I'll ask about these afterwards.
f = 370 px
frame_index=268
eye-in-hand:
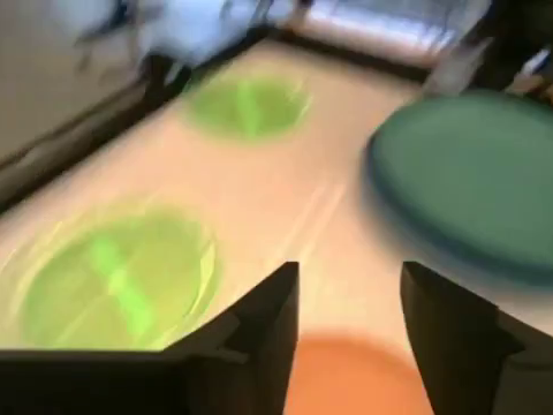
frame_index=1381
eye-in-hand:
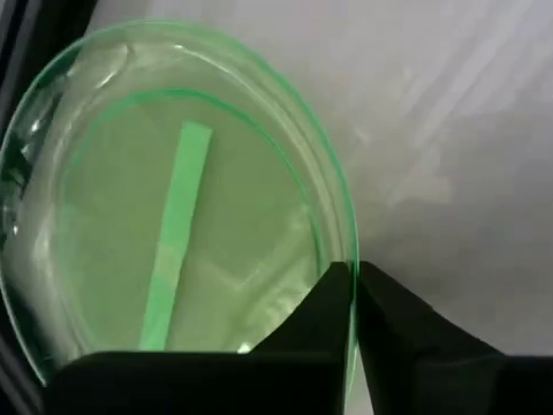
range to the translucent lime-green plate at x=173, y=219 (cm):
14.4
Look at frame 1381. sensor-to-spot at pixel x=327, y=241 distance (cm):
11.4
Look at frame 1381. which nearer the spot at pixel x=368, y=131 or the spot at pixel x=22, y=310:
spot at pixel x=368, y=131
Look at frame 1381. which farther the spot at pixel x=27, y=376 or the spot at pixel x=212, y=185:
spot at pixel x=27, y=376
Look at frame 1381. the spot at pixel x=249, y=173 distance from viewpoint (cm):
12.6
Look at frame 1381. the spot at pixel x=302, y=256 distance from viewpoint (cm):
11.9
